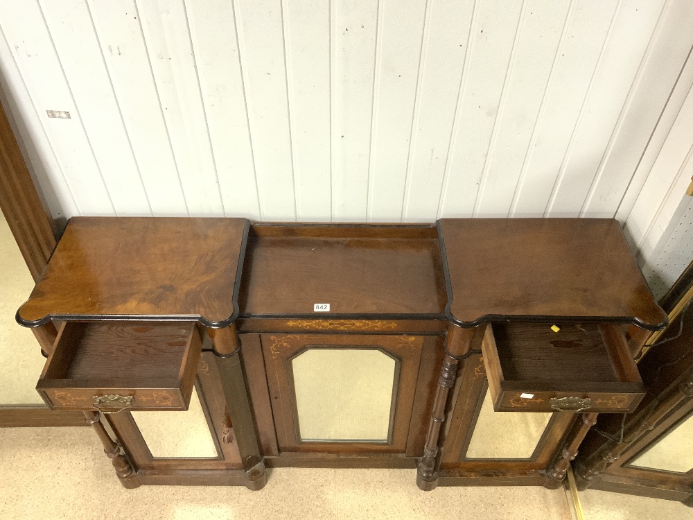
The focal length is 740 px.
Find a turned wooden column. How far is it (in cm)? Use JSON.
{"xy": [440, 403], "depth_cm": 192.4}
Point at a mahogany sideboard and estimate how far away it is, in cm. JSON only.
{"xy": [346, 343], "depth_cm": 183.1}
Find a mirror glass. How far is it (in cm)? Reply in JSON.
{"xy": [344, 394], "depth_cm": 199.3}
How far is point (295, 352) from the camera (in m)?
1.851
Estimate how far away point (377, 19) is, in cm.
159.5
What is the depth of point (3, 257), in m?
1.935
